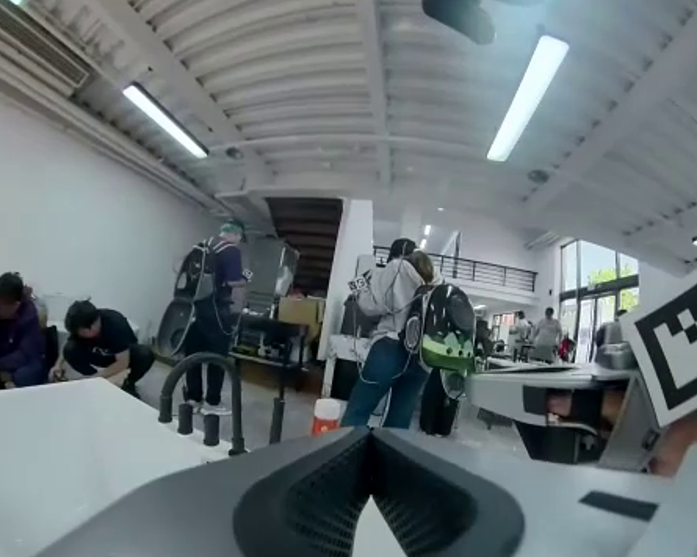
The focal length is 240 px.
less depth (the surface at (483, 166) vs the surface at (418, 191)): the surface at (483, 166)
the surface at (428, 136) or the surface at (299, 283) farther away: the surface at (299, 283)
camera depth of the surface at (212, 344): 1.8 m
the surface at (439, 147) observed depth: 2.3 m
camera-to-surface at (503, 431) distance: 2.0 m
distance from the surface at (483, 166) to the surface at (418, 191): 0.9 m
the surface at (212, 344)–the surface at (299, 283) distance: 3.3 m
